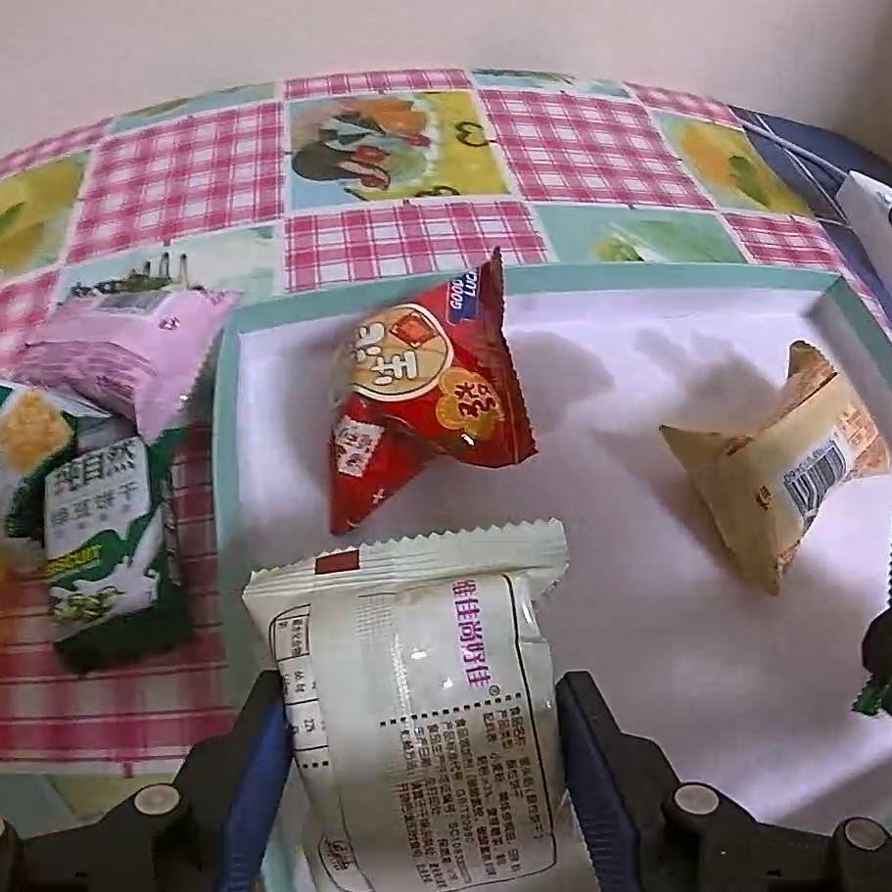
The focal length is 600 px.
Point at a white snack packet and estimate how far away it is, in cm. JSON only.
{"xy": [414, 661], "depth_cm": 10.6}
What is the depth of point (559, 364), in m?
0.23
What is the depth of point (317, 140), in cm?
29.2
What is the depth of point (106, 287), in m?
0.25
